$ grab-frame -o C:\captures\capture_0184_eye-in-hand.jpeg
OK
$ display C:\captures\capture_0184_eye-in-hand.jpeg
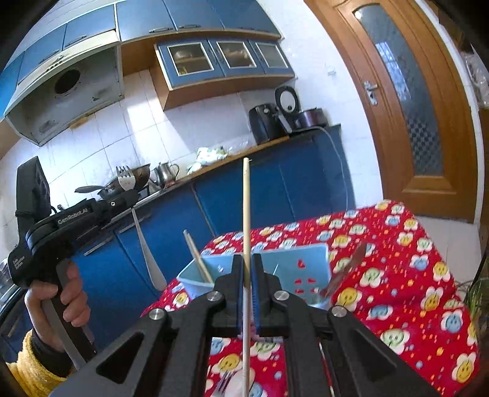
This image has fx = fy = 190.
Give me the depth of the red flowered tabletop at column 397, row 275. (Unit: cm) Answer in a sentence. The red flowered tabletop at column 397, row 275 appears at a camera distance of 19.6 centimetres.
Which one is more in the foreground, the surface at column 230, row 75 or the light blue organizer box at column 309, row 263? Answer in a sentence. Of the surface at column 230, row 75 and the light blue organizer box at column 309, row 263, the camera is closer to the light blue organizer box at column 309, row 263.
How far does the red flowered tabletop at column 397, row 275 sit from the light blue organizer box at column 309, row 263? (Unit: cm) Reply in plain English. Straight-line distance, the light blue organizer box at column 309, row 263 to the red flowered tabletop at column 397, row 275: 15.2 centimetres.
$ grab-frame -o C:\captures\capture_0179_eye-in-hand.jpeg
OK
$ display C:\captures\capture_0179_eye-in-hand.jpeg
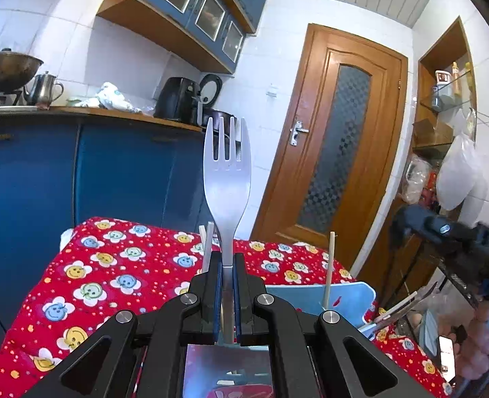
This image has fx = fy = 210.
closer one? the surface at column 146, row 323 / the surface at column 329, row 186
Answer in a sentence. Comparing the surface at column 146, row 323 and the surface at column 329, row 186, the smaller distance from the camera belongs to the surface at column 146, row 323.
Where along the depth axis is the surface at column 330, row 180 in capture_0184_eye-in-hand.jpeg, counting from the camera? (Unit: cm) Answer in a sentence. The depth at the surface at column 330, row 180 in capture_0184_eye-in-hand.jpeg is 125.6 centimetres.
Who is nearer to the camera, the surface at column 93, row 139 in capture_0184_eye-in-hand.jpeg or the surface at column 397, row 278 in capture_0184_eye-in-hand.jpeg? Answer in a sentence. For the surface at column 93, row 139 in capture_0184_eye-in-hand.jpeg versus the surface at column 397, row 278 in capture_0184_eye-in-hand.jpeg, closer to the camera is the surface at column 397, row 278 in capture_0184_eye-in-hand.jpeg.
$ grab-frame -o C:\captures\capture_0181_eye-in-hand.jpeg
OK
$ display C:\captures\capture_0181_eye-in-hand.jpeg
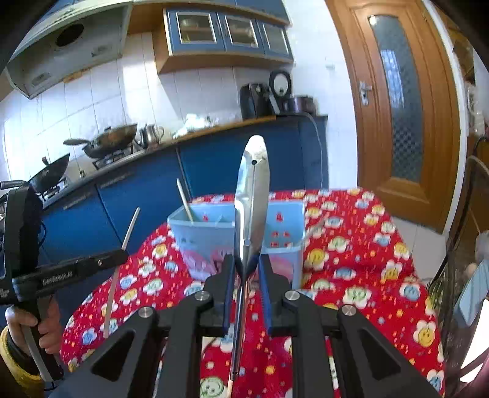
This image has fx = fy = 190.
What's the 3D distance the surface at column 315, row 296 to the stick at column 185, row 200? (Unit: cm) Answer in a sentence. The 3D distance between the surface at column 315, row 296 and the stick at column 185, row 200 comes to 24.7 centimetres.
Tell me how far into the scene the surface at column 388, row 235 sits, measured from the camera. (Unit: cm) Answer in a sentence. In camera coordinates, the surface at column 388, row 235 has a depth of 27.8 centimetres.
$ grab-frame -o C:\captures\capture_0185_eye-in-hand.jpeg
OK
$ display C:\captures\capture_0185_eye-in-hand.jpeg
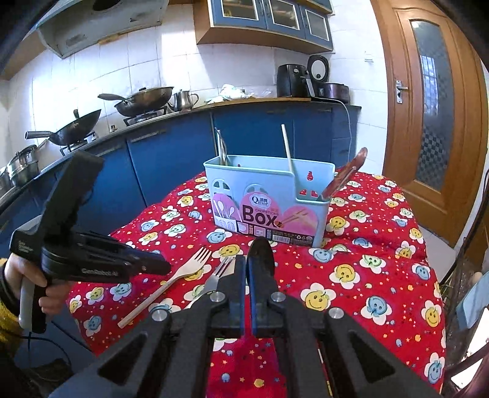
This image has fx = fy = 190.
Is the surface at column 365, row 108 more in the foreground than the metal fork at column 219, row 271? No.
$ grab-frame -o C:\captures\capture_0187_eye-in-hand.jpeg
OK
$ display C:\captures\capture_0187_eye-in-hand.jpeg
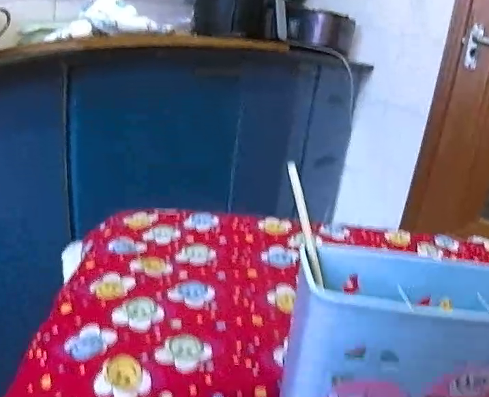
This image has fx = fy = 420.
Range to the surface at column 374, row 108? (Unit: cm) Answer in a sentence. The camera's distance to the surface at column 374, row 108 comes out to 159.8 centimetres.
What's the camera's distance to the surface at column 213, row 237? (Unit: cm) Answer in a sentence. In camera coordinates, the surface at column 213, row 237 has a depth of 46.9 centimetres.
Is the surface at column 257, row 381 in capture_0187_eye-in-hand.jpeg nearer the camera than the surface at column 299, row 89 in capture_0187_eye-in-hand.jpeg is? Yes.
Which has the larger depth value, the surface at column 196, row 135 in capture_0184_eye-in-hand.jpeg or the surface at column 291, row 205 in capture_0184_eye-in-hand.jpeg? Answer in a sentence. Ranking the surface at column 196, row 135 in capture_0184_eye-in-hand.jpeg and the surface at column 291, row 205 in capture_0184_eye-in-hand.jpeg by depth, the farther comes out as the surface at column 196, row 135 in capture_0184_eye-in-hand.jpeg.
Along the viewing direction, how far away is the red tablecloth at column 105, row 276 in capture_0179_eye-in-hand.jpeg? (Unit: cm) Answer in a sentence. The red tablecloth at column 105, row 276 in capture_0179_eye-in-hand.jpeg appears at a camera distance of 21.8 centimetres.
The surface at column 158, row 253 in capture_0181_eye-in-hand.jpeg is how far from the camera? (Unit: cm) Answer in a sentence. From the lens, the surface at column 158, row 253 in capture_0181_eye-in-hand.jpeg is about 38.0 centimetres away.
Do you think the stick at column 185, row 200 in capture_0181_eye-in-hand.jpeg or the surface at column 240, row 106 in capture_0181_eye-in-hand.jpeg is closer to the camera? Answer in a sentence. Depth-wise, of the stick at column 185, row 200 in capture_0181_eye-in-hand.jpeg and the surface at column 240, row 106 in capture_0181_eye-in-hand.jpeg, the nearer is the stick at column 185, row 200 in capture_0181_eye-in-hand.jpeg.
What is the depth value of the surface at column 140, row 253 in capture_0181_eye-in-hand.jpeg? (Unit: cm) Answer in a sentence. The depth of the surface at column 140, row 253 in capture_0181_eye-in-hand.jpeg is 40.4 centimetres.
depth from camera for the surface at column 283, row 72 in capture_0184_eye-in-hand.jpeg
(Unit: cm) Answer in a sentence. The distance from the camera to the surface at column 283, row 72 in capture_0184_eye-in-hand.jpeg is 121.3 centimetres.
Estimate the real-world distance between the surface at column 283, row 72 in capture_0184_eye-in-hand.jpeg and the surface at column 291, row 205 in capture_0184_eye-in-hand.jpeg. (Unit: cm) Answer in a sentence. Measured in 3D, the distance from the surface at column 283, row 72 in capture_0184_eye-in-hand.jpeg to the surface at column 291, row 205 in capture_0184_eye-in-hand.jpeg is 113.4 centimetres.
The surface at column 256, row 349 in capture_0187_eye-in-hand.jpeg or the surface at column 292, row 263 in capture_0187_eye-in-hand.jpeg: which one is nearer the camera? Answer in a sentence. Looking at the surface at column 256, row 349 in capture_0187_eye-in-hand.jpeg and the surface at column 292, row 263 in capture_0187_eye-in-hand.jpeg, what sits nearer the lens is the surface at column 256, row 349 in capture_0187_eye-in-hand.jpeg.
